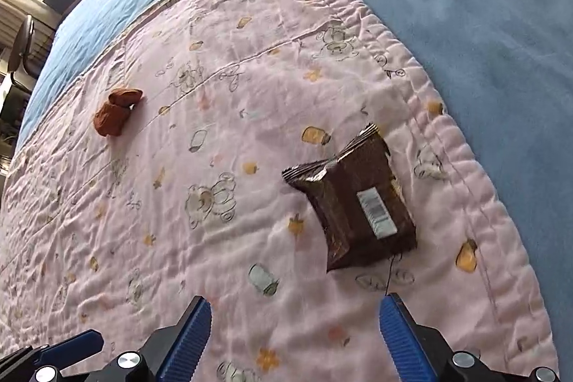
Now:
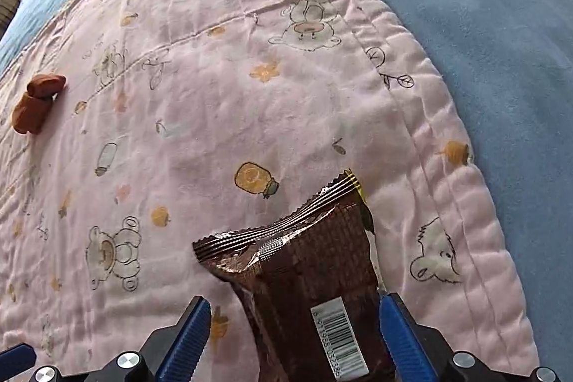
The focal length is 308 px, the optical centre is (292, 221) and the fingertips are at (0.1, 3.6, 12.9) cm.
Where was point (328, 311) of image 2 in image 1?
[368, 195]
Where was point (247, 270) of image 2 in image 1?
[319, 178]
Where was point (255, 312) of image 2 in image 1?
[324, 206]
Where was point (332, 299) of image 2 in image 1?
[369, 188]
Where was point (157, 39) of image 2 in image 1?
[226, 58]
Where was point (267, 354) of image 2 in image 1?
[332, 234]
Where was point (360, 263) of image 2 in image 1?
[384, 169]
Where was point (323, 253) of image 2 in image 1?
[362, 165]
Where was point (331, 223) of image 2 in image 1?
[364, 149]
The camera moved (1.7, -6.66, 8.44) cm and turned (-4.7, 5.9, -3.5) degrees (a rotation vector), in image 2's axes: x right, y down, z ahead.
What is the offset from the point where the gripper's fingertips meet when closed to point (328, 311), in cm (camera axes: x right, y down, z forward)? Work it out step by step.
Same point in image 1: (368, 195)
Lens distortion: small
With the camera's turn undone = (368, 195) rotated by (4.7, -5.9, 3.5) degrees = (338, 174)
Shift in y = 174 - 311 = -137 px
Pixels from centre = 174 - 221 = -47 px
Depth = (focal length · move down - pixels from centre · move ahead) / shift = (308 · (-6.66) - (-47) · 8.44) / (-137) = (-2051.28 - (-396.68)) / (-137) = -1654.6 / (-137) = 12.1 cm
Right of the camera = (x - centre x) · depth / focal length = (328 - 292) · 12.1 / 308 = 1.4 cm
Down from the camera = (y - centre y) · depth / focal length = (311 - 221) · 12.1 / 308 = 3.5 cm
From the fingertips = (right, down, depth) - fingertips = (1.4, 3.5, 12.1) - (0.1, 3.6, 12.9) = (1.3, -0.1, -0.8) cm
Between the fingers? yes
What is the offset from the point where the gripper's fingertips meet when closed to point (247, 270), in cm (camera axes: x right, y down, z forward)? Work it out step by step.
Same point in image 1: (319, 178)
Lens distortion: small
With the camera's turn undone = (319, 178) rotated by (4.7, -5.9, 3.5) degrees = (291, 153)
Shift in y = 153 - 270 = -117 px
Pixels from centre = 153 - 221 = -68 px
Depth = (focal length · move down - pixels from centre · move ahead) / shift = (308 · (-6.66) - (-68) · 8.44) / (-117) = (-2051.28 - (-573.92)) / (-117) = -1477.36 / (-117) = 12.6 cm
Right of the camera = (x - centre x) · depth / focal length = (247 - 292) · 12.6 / 308 = -1.8 cm
Down from the camera = (y - centre y) · depth / focal length = (270 - 221) · 12.6 / 308 = 2.0 cm
From the fingertips = (right, down, depth) - fingertips = (-1.8, 2.0, 12.6) - (0.1, 3.6, 12.9) = (-1.9, -1.6, -0.3) cm
Between the fingers? maybe
